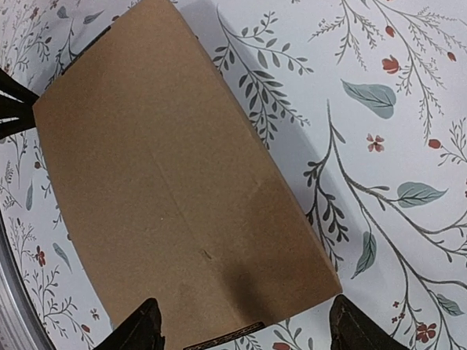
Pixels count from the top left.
how much to move the arm left or right and up or down so it lines up with the box @ (184, 216)
Use cm. Move 2.8 centimetres left and 1.7 centimetres up to align with the box @ (184, 216).
How much distance separates the camera from the box @ (184, 216), in cm? That's 12.3 centimetres.
